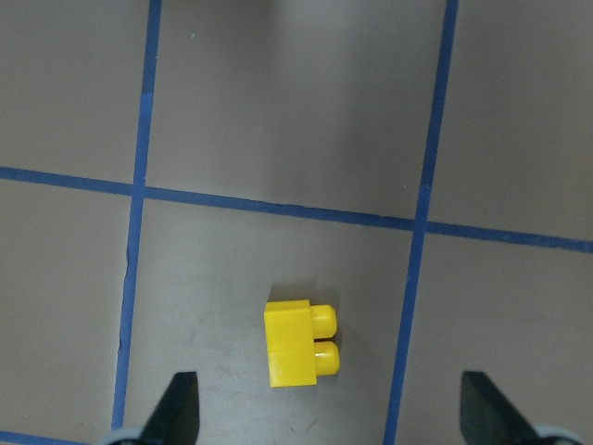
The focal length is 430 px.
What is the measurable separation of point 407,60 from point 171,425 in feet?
1.061

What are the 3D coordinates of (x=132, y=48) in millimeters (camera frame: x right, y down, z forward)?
(-136, -143, 350)

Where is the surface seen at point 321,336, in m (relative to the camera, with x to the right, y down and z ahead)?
(0.018, 0.091, 0.347)

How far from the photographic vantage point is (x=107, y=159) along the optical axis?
0.357 metres

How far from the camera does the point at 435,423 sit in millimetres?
377

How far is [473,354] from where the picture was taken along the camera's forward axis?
37.1 centimetres

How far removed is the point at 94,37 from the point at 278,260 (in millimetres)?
236

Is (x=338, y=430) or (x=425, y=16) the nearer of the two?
(x=425, y=16)

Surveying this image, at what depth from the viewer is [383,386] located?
1.229ft

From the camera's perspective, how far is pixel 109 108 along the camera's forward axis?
0.354 meters

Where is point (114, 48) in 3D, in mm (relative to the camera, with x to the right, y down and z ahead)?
(-150, -143, 350)

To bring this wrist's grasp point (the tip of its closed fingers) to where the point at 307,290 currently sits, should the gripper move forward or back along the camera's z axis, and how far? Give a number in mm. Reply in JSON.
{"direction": "forward", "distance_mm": 207}

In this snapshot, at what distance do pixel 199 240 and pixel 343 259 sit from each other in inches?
4.82

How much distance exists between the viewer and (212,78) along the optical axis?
351mm

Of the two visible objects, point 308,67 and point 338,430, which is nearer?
point 308,67

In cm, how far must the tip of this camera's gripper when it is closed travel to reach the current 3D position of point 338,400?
23.7

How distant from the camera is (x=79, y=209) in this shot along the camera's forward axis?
0.362 m

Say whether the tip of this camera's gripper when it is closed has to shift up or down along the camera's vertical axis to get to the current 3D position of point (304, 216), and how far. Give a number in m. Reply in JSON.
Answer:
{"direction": "up", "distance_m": 0.064}

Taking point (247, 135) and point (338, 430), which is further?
point (338, 430)

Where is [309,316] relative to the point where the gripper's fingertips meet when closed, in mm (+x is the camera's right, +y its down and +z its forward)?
(-4, 15, 179)

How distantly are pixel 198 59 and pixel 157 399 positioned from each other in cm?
29.2

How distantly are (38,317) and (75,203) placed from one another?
0.105 meters

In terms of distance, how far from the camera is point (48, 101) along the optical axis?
0.353m

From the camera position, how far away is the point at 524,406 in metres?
0.375

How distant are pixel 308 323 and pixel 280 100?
7.14 inches
